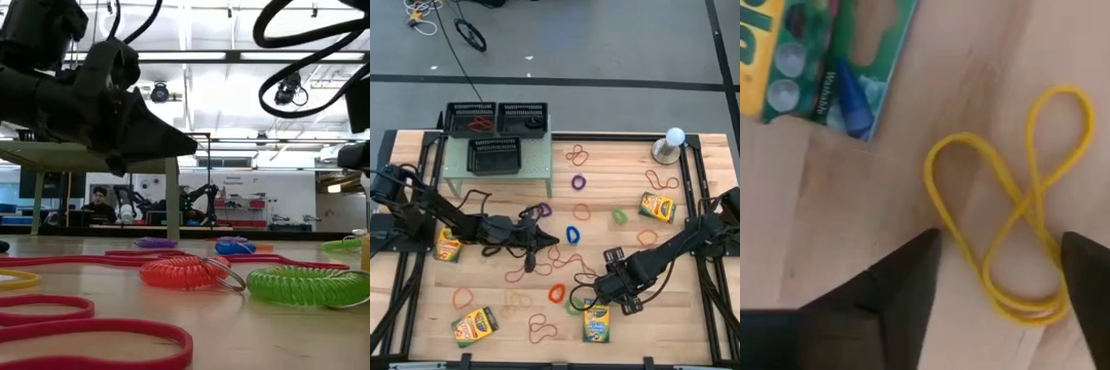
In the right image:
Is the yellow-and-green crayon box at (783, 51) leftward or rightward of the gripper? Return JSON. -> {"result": "left"}
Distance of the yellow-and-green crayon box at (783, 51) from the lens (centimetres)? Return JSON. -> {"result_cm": 6.9}
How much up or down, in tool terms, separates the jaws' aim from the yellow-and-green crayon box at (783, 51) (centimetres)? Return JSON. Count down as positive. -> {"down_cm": -5.8}
